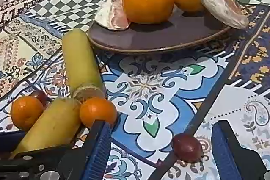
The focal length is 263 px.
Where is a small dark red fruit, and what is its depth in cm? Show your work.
Location: (187, 146)
Opposite edges: (172, 148), (203, 148)
Size in the image = 203 − 172 = 31 px
Real size ≈ 2.4 cm
Distance = focal length × real size ÷ size in the image = 263 × 2.4 ÷ 31 = 20.4 cm
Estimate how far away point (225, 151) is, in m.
0.096
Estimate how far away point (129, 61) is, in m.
0.296
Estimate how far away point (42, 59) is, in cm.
33.2
